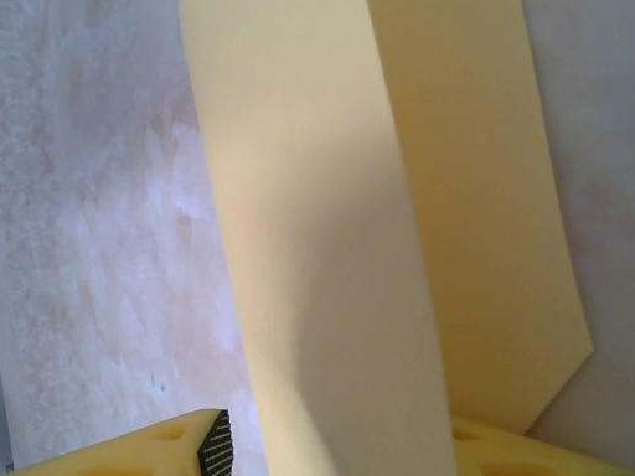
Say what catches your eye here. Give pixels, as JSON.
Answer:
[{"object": "sheet", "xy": [329, 257]}]

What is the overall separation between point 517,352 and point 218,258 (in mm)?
95

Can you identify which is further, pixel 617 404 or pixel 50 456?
pixel 50 456

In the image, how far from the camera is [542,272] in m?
0.076

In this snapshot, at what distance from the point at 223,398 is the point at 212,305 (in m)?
0.031

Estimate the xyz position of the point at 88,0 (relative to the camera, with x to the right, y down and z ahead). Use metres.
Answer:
(-0.097, -0.101, 0.207)

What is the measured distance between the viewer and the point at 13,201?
0.368 metres

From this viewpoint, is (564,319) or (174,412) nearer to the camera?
(564,319)

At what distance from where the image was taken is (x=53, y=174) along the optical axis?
27.6 centimetres

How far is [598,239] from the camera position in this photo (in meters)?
0.070

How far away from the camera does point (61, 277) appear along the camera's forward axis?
29.0 centimetres

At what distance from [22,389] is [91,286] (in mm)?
262

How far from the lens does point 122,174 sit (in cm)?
20.1

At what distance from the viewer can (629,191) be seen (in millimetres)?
67

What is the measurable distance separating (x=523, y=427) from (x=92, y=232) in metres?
0.216

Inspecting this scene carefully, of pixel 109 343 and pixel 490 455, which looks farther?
pixel 109 343

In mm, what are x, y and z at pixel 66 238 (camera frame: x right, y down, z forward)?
(-141, 0, 272)

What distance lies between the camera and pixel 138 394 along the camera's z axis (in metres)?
0.216
